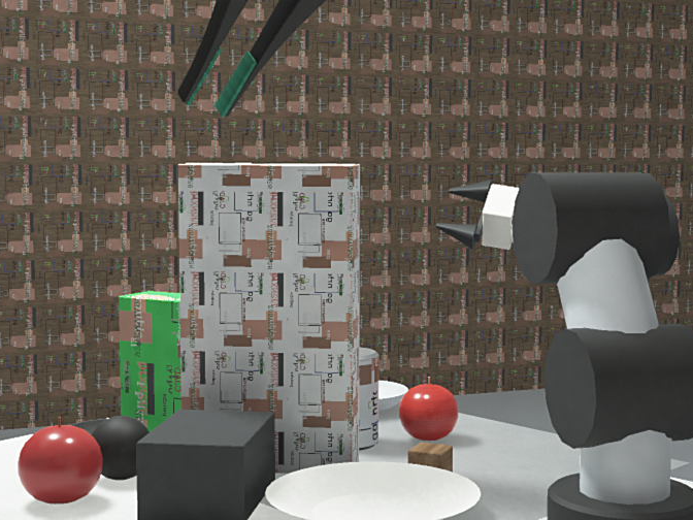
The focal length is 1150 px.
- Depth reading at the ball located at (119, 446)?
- 117.7 centimetres.
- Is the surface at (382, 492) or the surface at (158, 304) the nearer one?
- The surface at (382, 492).
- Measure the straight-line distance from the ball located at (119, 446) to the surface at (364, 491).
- 25.5 centimetres.
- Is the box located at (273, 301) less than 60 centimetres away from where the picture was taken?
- No.
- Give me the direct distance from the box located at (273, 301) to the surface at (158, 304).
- 21.5 centimetres.
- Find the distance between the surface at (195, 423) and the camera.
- 114.2 centimetres.
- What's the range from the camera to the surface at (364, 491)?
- 114.6 centimetres.
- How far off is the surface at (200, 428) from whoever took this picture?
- 112.1 centimetres.
